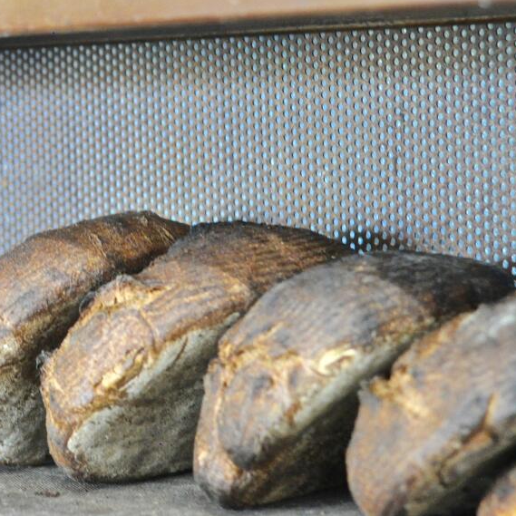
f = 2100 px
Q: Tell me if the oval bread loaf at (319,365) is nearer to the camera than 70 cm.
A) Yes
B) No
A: B
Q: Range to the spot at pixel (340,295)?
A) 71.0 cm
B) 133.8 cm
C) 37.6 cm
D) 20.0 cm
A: B
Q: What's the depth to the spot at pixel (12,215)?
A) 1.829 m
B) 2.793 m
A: A
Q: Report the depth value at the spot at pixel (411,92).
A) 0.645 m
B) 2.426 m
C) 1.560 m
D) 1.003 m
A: C
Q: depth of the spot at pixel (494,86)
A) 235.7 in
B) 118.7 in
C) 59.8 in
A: C
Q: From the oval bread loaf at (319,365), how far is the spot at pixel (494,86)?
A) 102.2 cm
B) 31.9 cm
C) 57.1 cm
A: B
